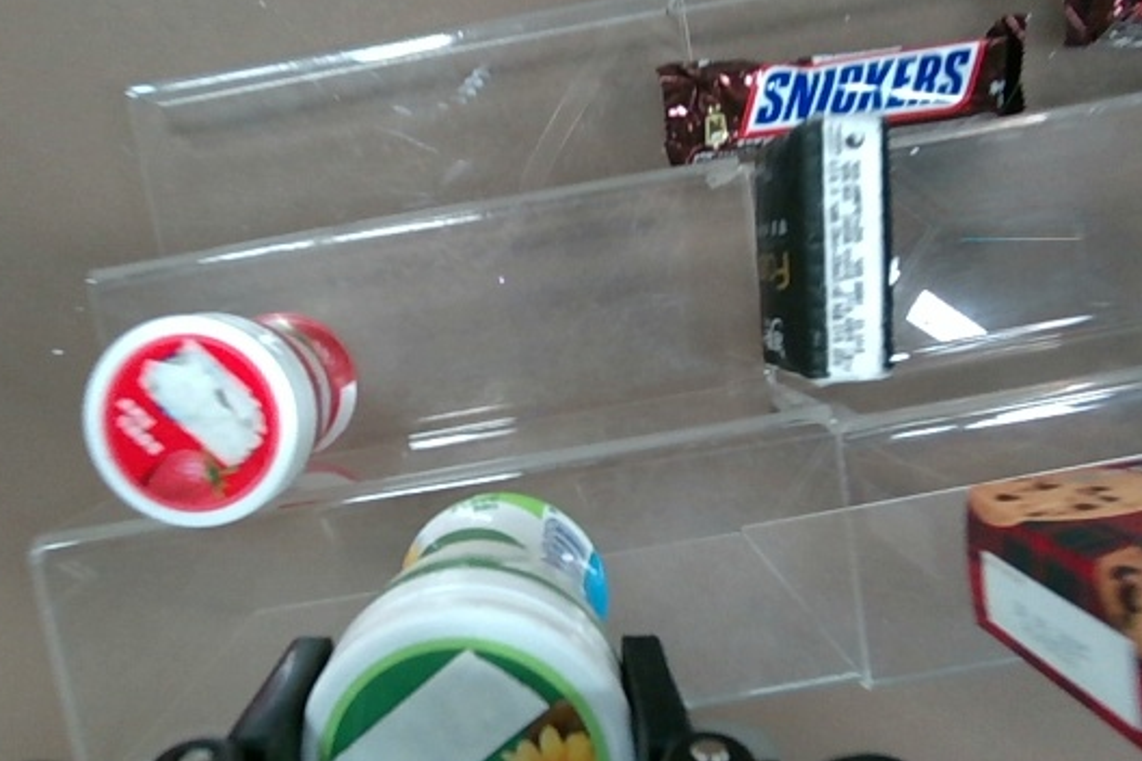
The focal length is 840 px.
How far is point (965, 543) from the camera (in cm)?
23.6
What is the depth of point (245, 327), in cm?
21.1
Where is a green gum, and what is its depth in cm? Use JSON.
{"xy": [476, 563], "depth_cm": 14.9}
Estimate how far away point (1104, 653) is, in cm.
17.5
